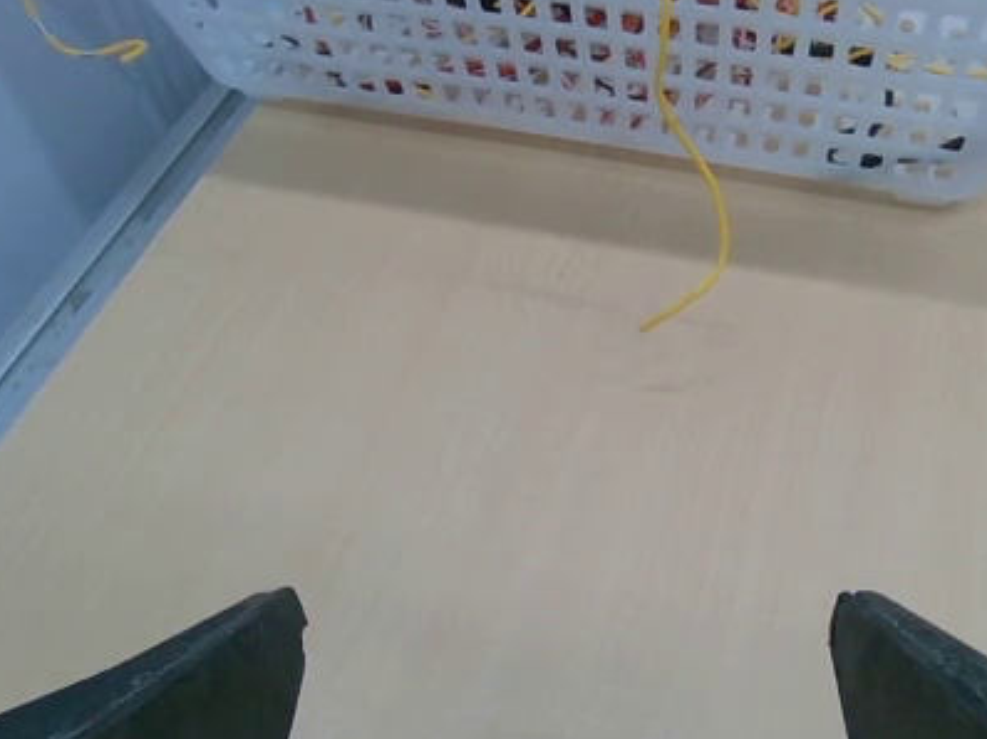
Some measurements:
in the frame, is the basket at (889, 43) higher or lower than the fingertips Higher
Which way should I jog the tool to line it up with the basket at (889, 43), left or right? Right
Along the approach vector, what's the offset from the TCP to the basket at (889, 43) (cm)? 16.8 cm
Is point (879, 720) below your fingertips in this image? Yes
